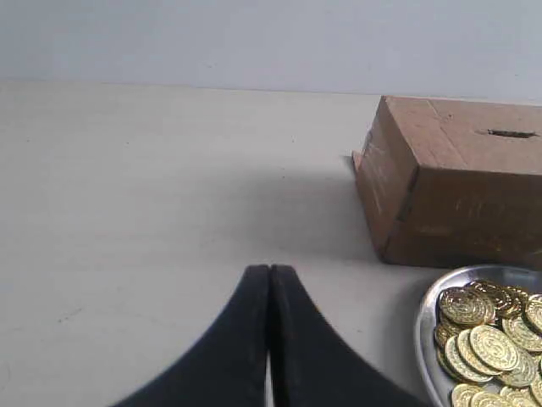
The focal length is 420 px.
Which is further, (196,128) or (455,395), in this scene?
(196,128)

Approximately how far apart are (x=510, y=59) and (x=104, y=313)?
2.249ft

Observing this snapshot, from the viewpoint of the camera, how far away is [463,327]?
12.48 inches

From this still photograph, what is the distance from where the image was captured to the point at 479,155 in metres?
0.333

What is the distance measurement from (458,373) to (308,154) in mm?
299

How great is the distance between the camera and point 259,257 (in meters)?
0.371

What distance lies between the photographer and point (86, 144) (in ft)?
1.661

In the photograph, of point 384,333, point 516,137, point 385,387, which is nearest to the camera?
point 385,387

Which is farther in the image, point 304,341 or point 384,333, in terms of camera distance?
point 384,333

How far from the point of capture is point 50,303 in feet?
1.043

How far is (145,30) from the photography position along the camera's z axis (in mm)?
615

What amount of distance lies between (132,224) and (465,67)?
0.572 m

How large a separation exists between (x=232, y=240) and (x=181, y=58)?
0.370 m

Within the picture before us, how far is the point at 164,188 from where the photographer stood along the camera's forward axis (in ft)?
1.456

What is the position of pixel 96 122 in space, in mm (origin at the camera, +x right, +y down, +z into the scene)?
(-228, -82, 553)

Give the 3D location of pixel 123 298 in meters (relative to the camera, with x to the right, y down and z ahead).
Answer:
(-0.114, 0.088, 0.326)

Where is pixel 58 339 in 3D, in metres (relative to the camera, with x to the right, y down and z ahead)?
(-0.147, 0.108, 0.294)

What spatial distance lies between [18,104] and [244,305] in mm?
611

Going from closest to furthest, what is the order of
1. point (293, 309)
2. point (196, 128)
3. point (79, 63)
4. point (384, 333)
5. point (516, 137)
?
point (293, 309), point (384, 333), point (516, 137), point (196, 128), point (79, 63)

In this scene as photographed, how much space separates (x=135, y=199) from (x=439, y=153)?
28.9 centimetres

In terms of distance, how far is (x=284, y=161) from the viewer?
0.506m

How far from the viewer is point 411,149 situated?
0.333m

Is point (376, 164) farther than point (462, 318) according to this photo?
Yes
